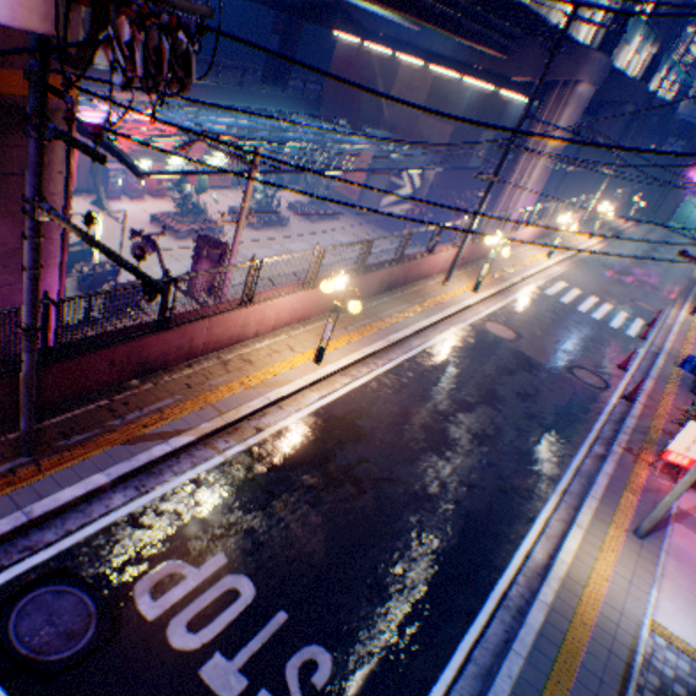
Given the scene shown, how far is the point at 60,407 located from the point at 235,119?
27024mm

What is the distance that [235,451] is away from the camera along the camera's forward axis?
34.9 feet

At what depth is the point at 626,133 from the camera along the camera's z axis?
55.3 metres

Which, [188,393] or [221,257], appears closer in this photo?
[188,393]

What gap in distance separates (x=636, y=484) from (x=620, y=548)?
291 centimetres

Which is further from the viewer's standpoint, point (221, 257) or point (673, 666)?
point (221, 257)

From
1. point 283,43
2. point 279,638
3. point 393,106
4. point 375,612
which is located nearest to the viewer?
point 279,638

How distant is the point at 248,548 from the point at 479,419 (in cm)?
801

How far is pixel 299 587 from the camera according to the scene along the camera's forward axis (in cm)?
848

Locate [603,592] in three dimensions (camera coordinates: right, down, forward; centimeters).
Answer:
(456, 448, 1054)

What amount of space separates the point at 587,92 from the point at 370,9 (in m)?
12.4

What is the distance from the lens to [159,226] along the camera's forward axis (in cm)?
3424

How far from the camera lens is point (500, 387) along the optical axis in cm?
1695

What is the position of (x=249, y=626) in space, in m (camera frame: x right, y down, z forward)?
(-1.40, 3.95, 7.61)

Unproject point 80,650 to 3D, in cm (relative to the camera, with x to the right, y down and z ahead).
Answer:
(-335, 379, 646)

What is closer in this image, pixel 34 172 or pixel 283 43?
pixel 34 172

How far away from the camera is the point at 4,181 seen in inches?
338

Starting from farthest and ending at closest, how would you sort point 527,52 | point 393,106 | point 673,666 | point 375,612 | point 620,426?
1. point 393,106
2. point 527,52
3. point 620,426
4. point 673,666
5. point 375,612

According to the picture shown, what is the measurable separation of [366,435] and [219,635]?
19.7 ft

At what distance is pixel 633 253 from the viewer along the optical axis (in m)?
42.2

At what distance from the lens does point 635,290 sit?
3276 cm

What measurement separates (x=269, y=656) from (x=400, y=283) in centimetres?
1479

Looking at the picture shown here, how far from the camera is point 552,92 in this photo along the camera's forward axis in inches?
1265
